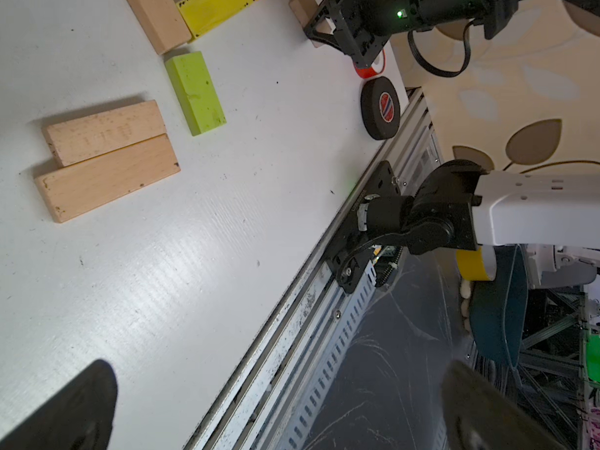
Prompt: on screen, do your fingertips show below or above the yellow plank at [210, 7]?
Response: below

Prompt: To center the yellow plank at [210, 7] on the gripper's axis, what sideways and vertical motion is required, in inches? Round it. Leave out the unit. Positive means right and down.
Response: [-2, -4]

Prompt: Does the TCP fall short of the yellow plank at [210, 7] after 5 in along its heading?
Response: yes

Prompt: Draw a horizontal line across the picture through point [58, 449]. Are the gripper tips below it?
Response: no

